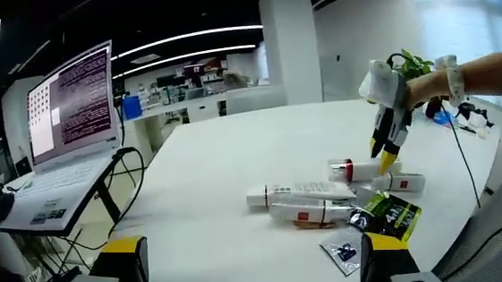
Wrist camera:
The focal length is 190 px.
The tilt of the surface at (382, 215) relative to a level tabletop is 3°.
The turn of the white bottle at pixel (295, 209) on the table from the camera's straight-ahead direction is 72°.
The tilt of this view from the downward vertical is 71°.
